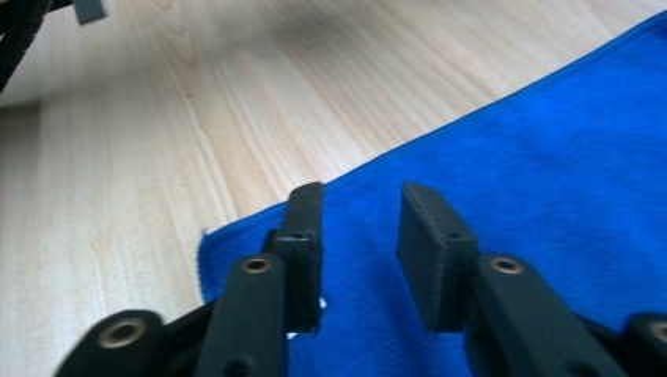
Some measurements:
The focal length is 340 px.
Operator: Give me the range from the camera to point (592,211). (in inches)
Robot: 5.4 in.
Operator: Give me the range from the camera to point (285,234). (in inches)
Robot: 2.9 in.
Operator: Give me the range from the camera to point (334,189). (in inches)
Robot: 6.3 in.
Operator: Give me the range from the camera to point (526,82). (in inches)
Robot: 7.2 in.
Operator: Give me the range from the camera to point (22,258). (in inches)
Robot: 6.2 in.
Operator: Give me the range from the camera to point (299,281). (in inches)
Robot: 3.0 in.
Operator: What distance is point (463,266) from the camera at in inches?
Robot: 2.9 in.
